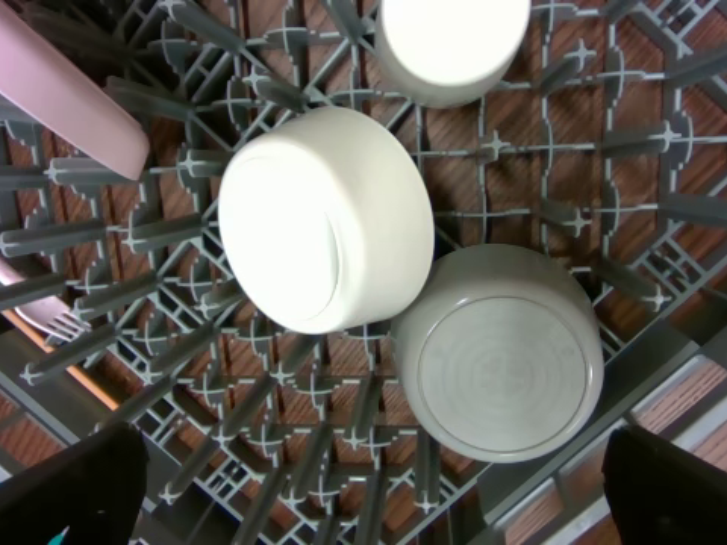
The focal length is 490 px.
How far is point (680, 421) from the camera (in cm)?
24.1
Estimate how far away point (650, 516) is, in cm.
8.1
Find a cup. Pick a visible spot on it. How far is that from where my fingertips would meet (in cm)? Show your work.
Where the fingertips would meet: at (373, 450), depth ≈ 9.5 cm
Cup: at (494, 333), depth ≈ 23.9 cm
Ahead = object depth - fingertip depth = 23.9 - 9.5 = 14.4 cm
Right of the fingertips ≈ 5.9 cm
Down from the fingertips ≈ -0.4 cm
Distance = √(ahead² + right² + down²) = √(14.4² + 5.9² + (-0.4)²) = 15.6 cm
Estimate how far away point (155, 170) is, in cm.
32.6
